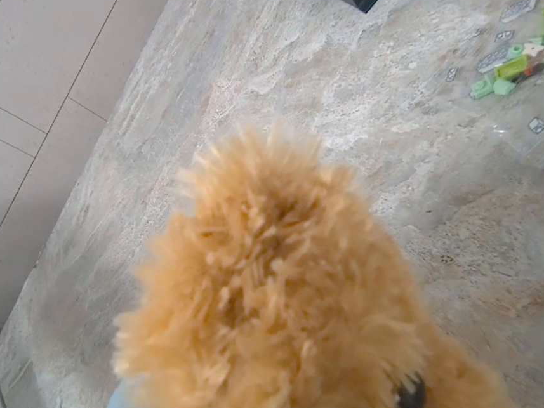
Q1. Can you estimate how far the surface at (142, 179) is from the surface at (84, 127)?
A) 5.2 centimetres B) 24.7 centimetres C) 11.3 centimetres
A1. B

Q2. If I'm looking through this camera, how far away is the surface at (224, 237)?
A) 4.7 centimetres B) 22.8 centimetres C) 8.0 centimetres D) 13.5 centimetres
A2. C

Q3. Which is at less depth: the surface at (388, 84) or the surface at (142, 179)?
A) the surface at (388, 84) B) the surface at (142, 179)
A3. A

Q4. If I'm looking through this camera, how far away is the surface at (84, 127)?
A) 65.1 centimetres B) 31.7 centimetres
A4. A

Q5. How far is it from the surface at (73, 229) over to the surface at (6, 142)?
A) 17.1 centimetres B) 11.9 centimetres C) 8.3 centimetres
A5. A

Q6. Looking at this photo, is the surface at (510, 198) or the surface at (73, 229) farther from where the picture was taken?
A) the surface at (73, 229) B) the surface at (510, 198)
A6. A

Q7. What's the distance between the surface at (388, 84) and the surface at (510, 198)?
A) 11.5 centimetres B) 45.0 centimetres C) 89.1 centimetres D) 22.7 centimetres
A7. A

